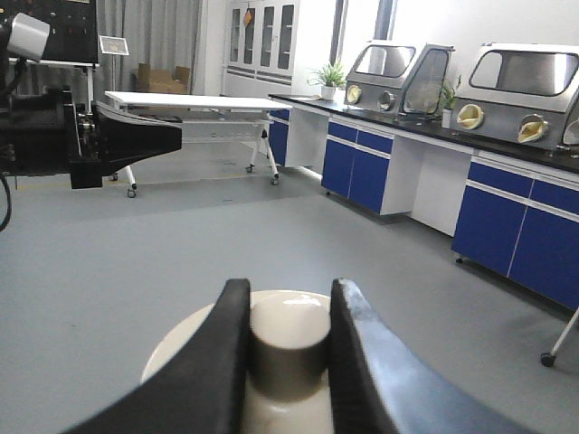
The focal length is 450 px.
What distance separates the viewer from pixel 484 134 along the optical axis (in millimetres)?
2680

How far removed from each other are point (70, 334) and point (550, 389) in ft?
6.121

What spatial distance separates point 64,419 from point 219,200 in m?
2.279

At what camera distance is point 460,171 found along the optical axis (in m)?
3.050

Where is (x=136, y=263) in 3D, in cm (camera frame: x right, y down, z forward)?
(-80.7, 32.3, 238.1)

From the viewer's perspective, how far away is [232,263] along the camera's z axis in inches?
97.62

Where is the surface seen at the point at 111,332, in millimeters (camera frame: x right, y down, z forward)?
(-707, 520, 1803)

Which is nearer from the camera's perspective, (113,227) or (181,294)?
(181,294)

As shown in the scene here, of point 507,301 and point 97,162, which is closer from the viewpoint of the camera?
point 97,162

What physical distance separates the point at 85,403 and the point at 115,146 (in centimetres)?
136.2

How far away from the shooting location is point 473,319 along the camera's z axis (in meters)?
2.159

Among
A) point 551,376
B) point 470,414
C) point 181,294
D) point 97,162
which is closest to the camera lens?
point 470,414

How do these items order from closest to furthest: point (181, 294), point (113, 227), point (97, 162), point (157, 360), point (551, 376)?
point (157, 360) < point (97, 162) < point (551, 376) < point (181, 294) < point (113, 227)

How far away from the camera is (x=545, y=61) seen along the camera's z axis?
8.279 feet

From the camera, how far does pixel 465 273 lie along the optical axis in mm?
2657

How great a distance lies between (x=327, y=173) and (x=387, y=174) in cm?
70.6

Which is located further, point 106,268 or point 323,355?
point 106,268

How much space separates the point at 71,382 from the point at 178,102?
7.972 feet

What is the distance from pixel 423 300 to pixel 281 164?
8.052ft

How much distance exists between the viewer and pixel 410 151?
3.232 metres

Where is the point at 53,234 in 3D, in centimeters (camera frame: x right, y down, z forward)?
(-140.4, 19.1, 270.0)

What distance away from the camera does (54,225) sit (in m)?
2.826

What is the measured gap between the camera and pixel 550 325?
2.172 metres
